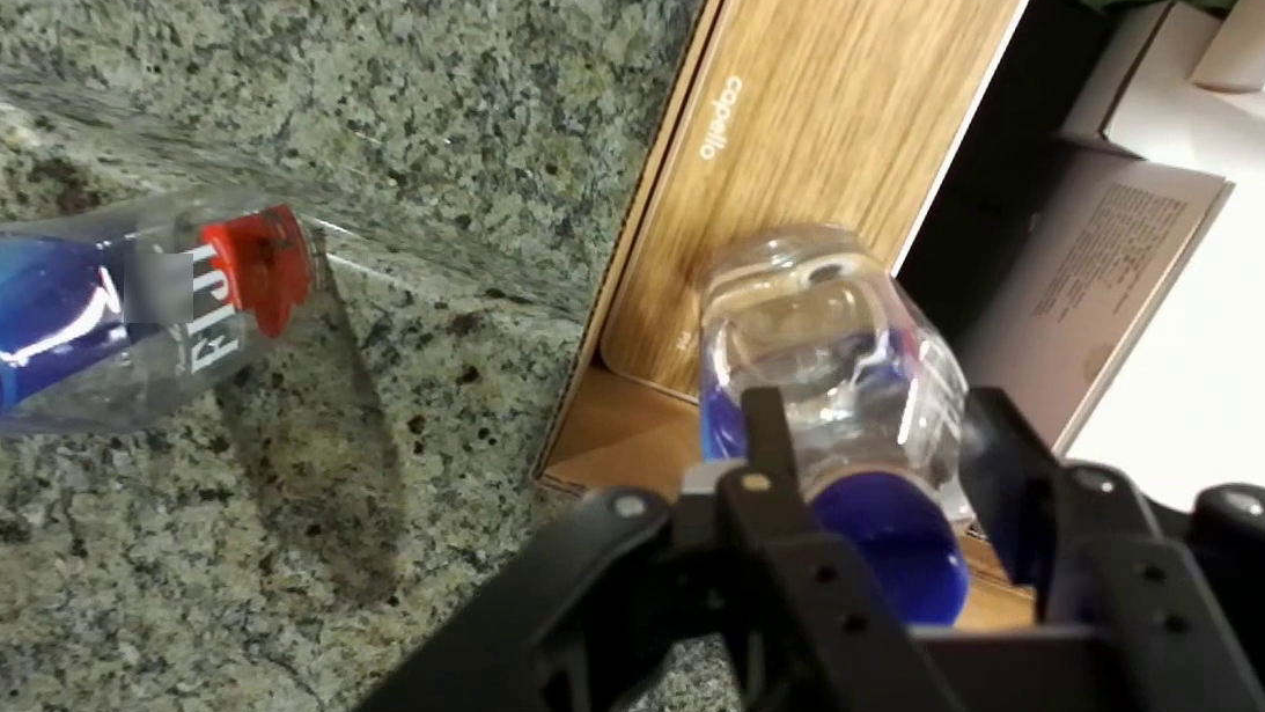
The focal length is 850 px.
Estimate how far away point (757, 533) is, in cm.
11.5
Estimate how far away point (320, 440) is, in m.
0.390
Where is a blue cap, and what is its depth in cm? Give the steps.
Location: (874, 507)
Endpoints: (847, 476), (960, 611)
Apparent size = √((960 - 847)² + (611 - 476)²) = 176 px
True size ≈ 3.2 cm
Depth = focal length × true size / apparent size = 850 × 3.2 / 176 = 15.5 cm
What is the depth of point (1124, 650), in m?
0.086
